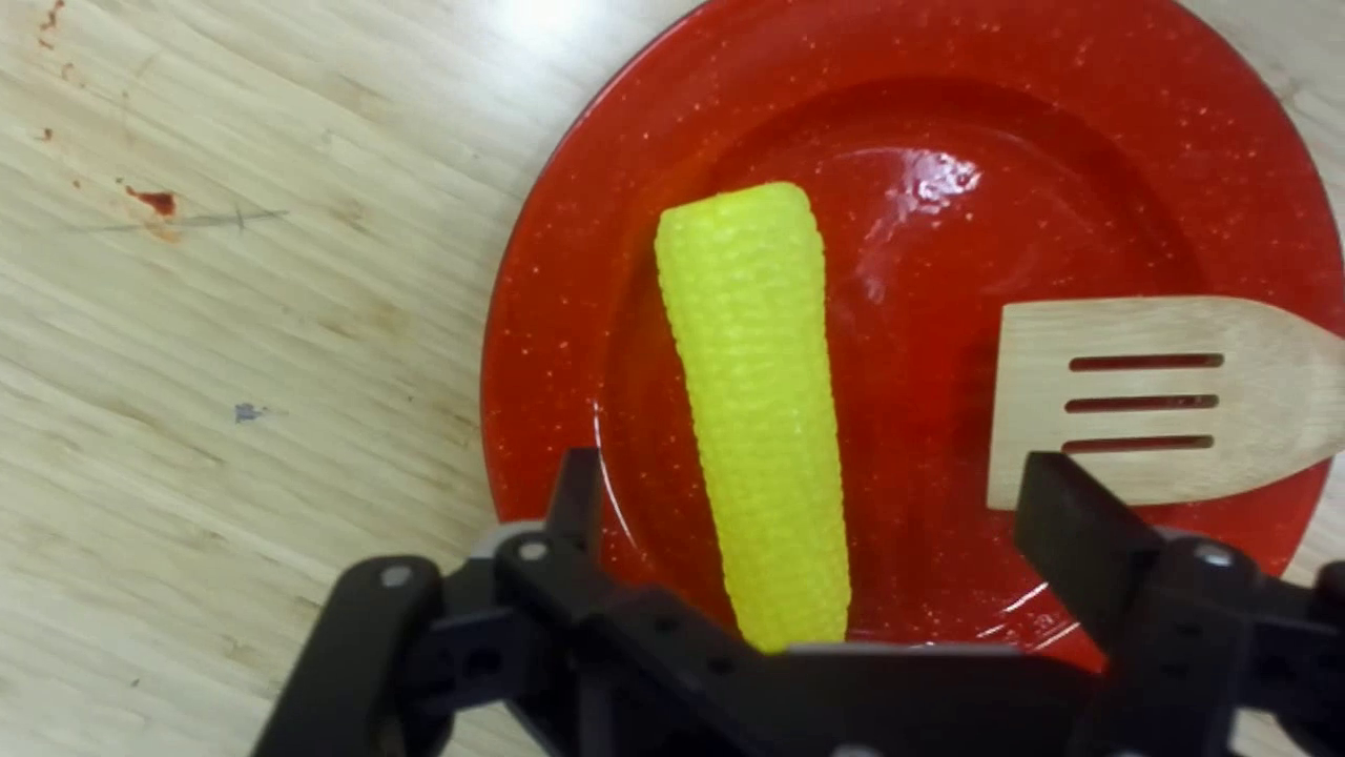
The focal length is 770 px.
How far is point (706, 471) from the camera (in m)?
0.216
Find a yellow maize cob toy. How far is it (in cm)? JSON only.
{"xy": [760, 411], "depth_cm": 20.3}
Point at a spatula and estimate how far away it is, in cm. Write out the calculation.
Position in the image: (1246, 406)
Opposite edges: (1162, 297), (1168, 504)
Span in the image = √((1168 - 1162)² + (504 - 297)²) = 207 px
Real span ≈ 6.0 cm
Depth = focal length · real span / span in the image = 770 · 6.0 / 207 = 22.3 cm
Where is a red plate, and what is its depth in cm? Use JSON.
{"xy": [915, 363], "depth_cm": 24.1}
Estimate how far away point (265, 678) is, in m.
0.259
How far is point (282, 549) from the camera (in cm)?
25.1
